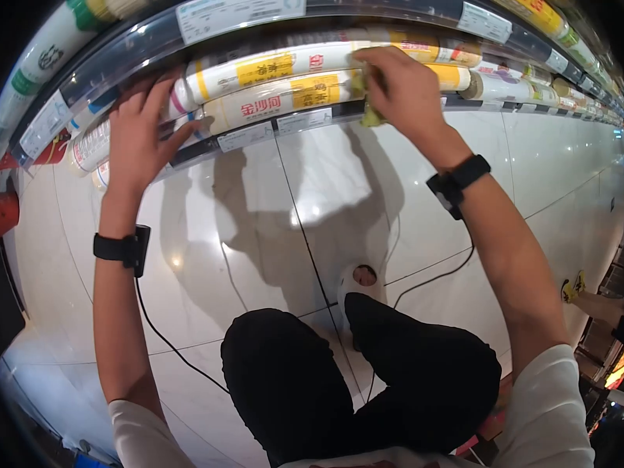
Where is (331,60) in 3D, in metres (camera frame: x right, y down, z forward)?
(0.019, -0.228, 0.254)

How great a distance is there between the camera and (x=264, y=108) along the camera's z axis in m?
0.306

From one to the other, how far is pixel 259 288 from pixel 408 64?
1.882 feet

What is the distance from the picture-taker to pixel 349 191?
0.583m

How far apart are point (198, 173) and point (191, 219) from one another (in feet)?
0.373

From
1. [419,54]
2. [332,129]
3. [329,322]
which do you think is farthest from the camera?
[329,322]

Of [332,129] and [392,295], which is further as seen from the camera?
[392,295]

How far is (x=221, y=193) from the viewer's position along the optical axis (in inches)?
21.38

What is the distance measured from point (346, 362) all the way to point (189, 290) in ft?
1.744

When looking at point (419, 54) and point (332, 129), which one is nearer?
point (419, 54)

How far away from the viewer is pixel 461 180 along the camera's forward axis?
20.7cm

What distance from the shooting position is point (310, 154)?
557 millimetres

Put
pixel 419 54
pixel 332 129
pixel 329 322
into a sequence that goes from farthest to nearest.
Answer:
1. pixel 329 322
2. pixel 332 129
3. pixel 419 54

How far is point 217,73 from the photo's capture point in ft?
0.757

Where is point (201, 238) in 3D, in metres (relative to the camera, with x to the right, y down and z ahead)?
(-0.278, 0.009, 0.555)

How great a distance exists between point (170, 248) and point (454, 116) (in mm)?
934

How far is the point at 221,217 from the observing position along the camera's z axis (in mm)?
554

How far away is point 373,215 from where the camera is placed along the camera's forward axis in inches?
23.98

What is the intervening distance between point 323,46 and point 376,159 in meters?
0.377

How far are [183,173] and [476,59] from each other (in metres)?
0.670

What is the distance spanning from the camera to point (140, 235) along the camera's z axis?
0.252m

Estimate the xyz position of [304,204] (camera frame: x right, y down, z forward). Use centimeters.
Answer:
(-1.8, -7.2, 57.9)
